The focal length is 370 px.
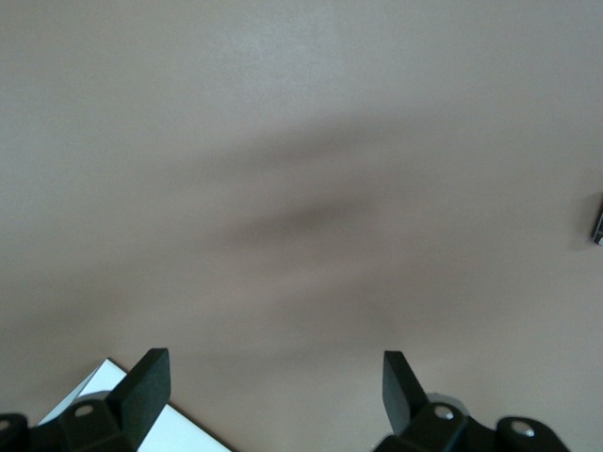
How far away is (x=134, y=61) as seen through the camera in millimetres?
355

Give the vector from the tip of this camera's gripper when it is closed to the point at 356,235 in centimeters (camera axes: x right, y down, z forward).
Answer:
(7.1, -5.0, 25.7)

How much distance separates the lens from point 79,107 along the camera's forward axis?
0.371 meters

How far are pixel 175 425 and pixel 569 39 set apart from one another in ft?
2.118

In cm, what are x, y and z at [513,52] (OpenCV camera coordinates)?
(20.6, -17.2, 35.4)

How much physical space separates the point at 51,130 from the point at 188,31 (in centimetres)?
18.0

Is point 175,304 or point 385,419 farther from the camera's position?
point 385,419

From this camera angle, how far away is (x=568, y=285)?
446mm

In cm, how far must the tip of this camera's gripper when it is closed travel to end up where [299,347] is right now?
32.8

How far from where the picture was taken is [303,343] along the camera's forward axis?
0.474m

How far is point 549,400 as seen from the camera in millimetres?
513

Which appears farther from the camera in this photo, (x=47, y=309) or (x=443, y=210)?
(x=47, y=309)

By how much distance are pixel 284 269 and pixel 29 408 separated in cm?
42.4

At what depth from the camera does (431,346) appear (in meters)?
0.477

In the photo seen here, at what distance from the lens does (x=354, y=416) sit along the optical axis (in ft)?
1.709

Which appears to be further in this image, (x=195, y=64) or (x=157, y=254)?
(x=157, y=254)

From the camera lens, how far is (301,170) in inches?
15.52

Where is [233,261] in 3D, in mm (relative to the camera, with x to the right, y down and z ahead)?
(-84, 40, 432)

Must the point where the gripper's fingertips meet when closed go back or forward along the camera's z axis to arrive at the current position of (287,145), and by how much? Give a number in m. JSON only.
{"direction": "forward", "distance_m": 0.221}

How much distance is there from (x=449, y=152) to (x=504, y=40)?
11.4 cm

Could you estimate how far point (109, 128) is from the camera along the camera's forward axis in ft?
1.240

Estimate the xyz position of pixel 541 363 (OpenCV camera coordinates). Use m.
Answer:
(0.321, 0.184, 0.489)

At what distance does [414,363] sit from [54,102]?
52.3 cm

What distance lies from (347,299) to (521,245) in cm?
21.6

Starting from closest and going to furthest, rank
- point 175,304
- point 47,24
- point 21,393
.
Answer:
point 47,24
point 175,304
point 21,393

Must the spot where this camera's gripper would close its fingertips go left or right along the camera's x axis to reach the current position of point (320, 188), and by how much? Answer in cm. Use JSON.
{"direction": "right", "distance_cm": 2.9}

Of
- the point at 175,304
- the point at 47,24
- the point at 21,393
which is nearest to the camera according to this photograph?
the point at 47,24
